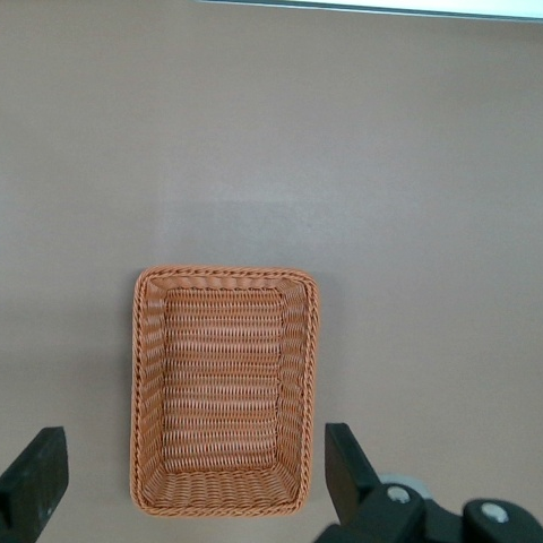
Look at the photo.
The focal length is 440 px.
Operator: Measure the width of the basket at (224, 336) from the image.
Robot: 23.9 cm.
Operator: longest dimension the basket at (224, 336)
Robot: 33.7 cm.
